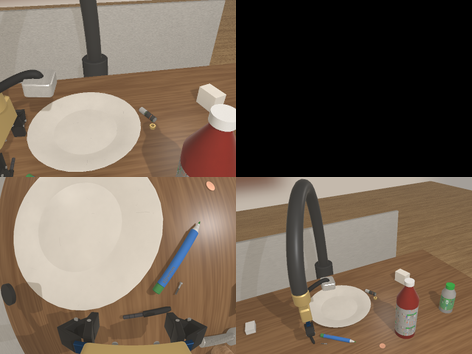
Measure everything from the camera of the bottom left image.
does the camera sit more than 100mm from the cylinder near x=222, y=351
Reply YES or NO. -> YES
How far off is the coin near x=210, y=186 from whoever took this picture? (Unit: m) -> approx. 0.143m
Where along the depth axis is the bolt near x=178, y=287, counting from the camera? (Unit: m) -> approx. 0.162m
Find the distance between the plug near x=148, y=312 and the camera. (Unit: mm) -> approx. 164mm
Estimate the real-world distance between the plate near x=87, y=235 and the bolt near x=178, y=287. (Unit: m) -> approx. 0.150m
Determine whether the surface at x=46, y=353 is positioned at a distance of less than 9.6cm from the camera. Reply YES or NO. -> NO
